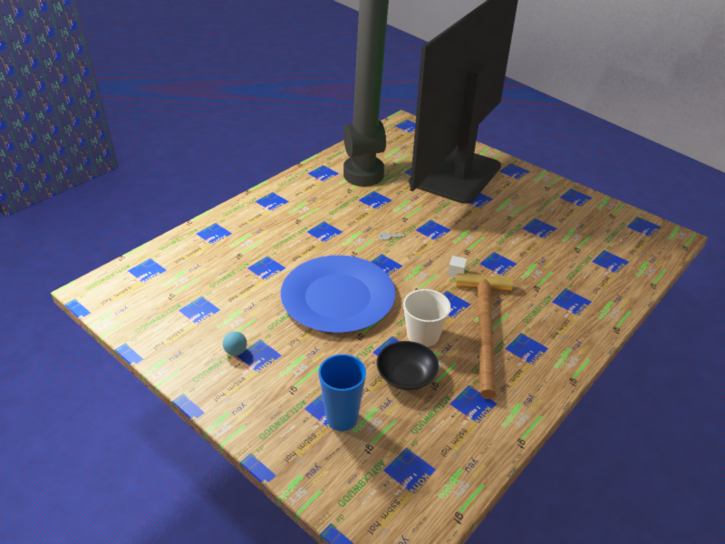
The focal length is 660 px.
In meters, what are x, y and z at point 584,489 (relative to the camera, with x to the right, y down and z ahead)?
(0.602, 0.587, 1.774)

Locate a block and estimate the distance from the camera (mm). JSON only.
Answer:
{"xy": [457, 266], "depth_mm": 1316}

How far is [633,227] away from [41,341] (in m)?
1.815

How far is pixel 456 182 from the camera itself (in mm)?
1589

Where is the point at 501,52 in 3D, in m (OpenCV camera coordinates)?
(0.340, -0.536, 1.600)

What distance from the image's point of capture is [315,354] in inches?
45.96

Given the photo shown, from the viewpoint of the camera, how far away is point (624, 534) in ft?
5.504

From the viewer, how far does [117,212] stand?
106.04 inches

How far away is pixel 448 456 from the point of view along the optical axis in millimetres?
1012

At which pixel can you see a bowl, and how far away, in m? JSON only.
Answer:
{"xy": [407, 364], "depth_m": 1.148}

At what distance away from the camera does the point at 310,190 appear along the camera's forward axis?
1565 millimetres

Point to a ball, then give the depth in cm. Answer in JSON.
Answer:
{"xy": [235, 343], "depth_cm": 113.2}

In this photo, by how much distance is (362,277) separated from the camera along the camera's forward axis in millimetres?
1319

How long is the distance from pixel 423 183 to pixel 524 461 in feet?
2.530

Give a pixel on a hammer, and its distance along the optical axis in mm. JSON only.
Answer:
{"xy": [485, 324], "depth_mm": 1199}

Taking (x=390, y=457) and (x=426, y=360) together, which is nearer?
(x=390, y=457)

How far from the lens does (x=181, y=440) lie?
6.112 feet

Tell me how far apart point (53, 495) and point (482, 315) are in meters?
1.258

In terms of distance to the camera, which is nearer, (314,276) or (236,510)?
(314,276)

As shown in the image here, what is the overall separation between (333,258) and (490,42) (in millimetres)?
633

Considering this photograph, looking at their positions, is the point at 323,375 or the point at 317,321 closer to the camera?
the point at 323,375
